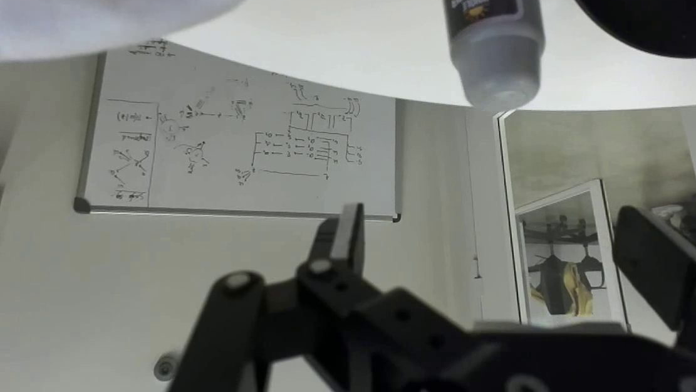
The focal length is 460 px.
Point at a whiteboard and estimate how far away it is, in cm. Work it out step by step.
Location: (223, 138)
Edge pixels: (89, 125), (395, 132)
Span in the image = sqrt((395 - 89)^2 + (132 - 125)^2) = 306 px
True span: about 89.2 cm
Distance = focal length * true span / span in the image = 460 * 89.2 / 306 = 134.1 cm
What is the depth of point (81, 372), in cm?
110.4
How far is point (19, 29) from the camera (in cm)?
10.3
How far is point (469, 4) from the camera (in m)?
0.18
